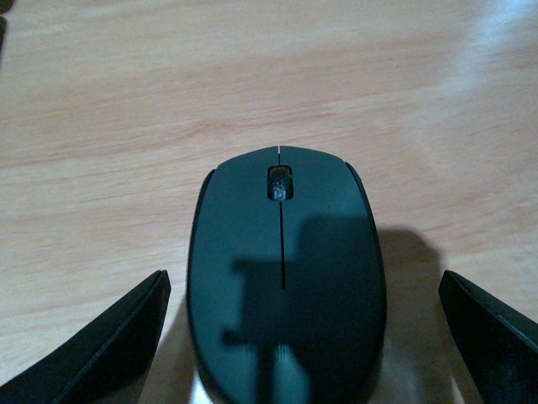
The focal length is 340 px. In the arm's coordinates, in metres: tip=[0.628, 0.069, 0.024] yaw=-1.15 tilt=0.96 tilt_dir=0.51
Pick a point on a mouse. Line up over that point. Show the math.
Mouse: at (287, 292)
Where the gripper would land: (295, 281)
Gap right in the image ~ -0.002 m
Gap up in the image ~ -0.007 m
Image right, in the arm's axes = (cos(yaw), sin(yaw)) = (cos(-1.15), sin(-1.15)) = (0.408, -0.913)
Image up, in the arm's axes = (-sin(yaw), cos(yaw)) = (0.913, 0.408)
Move = gap right * image right + gap up * image up = -0.002 * (0.408, -0.913) + (-0.007) * (0.913, 0.408) = (-0.007, -0.001) m
New position = tip + move = (0.628, 0.069) + (-0.007, -0.001) = (0.621, 0.068) m
Length of the move = sqrt((-0.007)**2 + (-0.001)**2) = 0.007 m
Lined up to begin with (within 0.02 m)? 0.007 < 0.02, so yes
